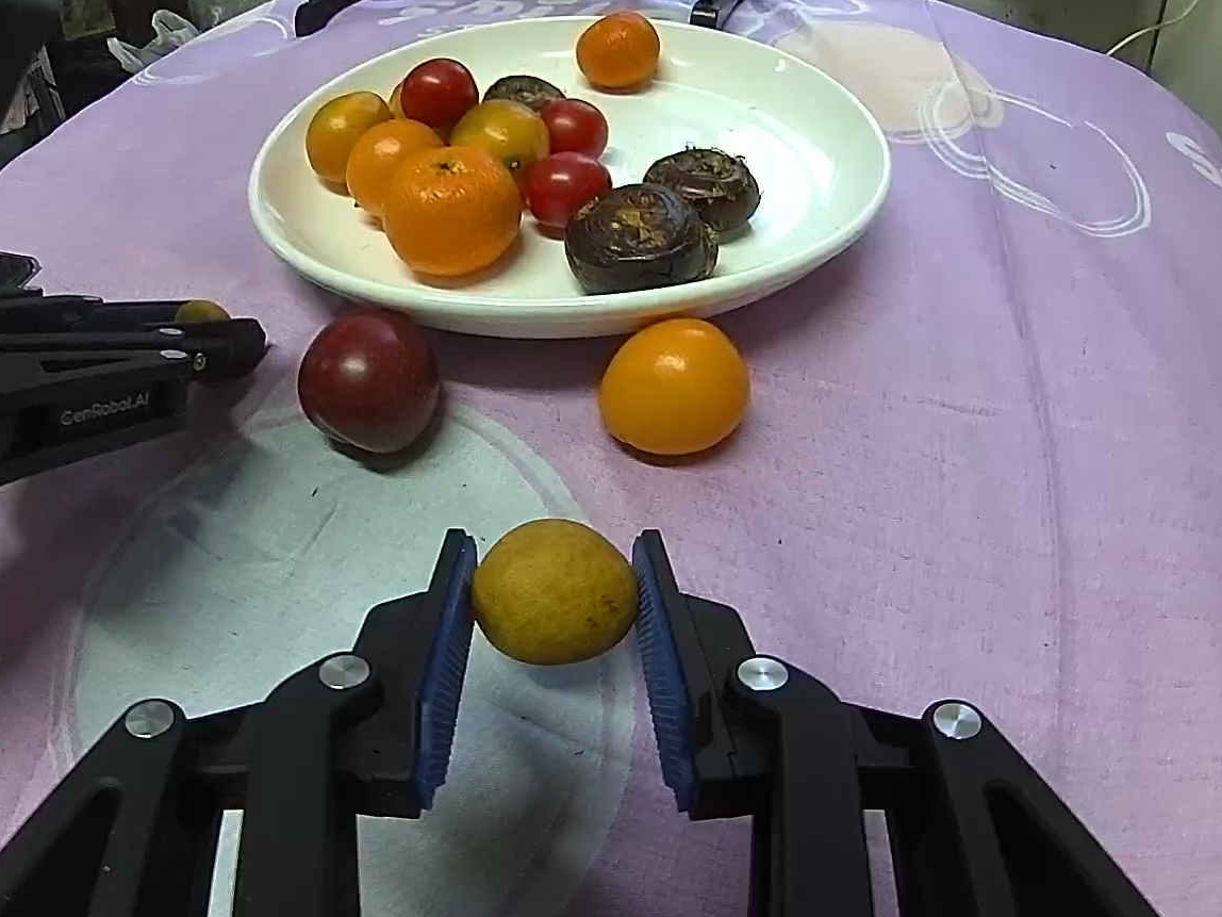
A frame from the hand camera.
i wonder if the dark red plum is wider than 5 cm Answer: No
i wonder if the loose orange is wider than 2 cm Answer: Yes
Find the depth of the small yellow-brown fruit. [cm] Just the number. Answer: 10.4
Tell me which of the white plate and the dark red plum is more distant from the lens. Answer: white plate
